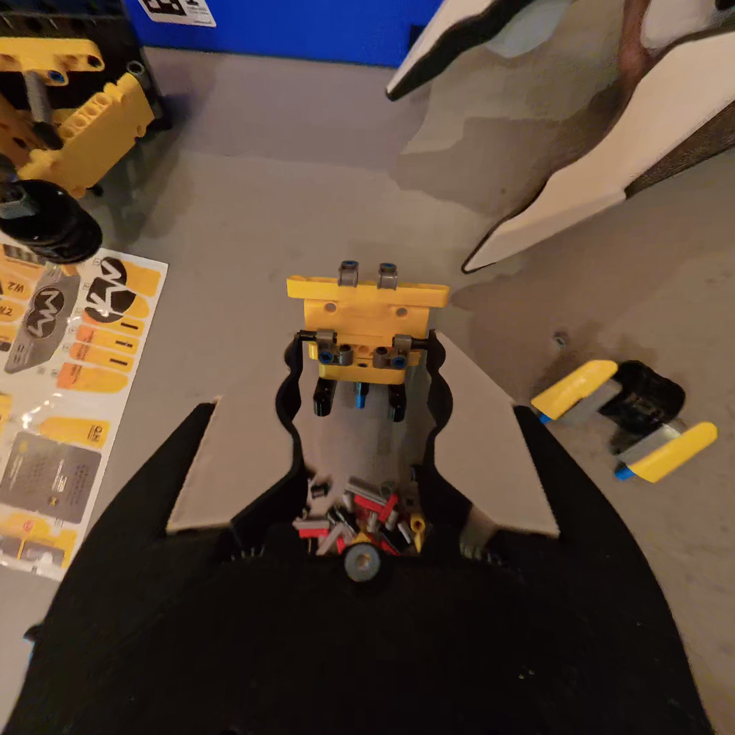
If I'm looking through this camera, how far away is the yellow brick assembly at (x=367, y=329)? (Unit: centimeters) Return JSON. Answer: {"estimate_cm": 13.9}
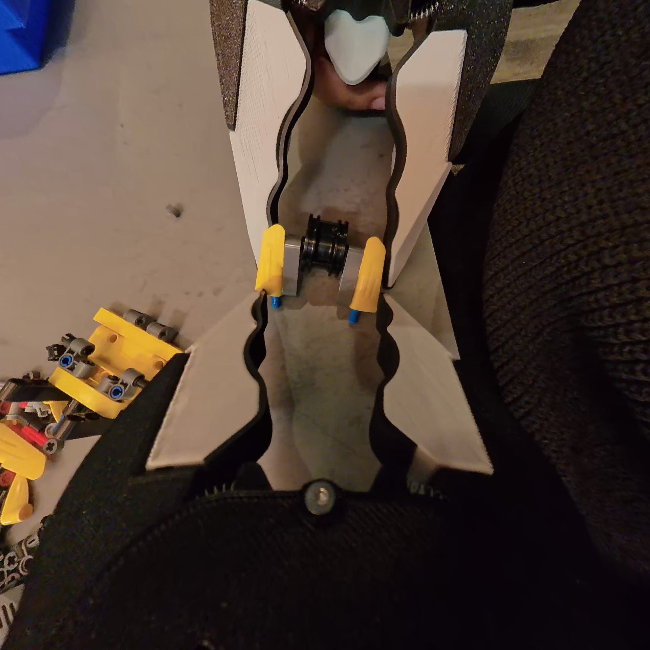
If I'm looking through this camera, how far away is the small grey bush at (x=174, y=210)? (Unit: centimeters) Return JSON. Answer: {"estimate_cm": 17.4}
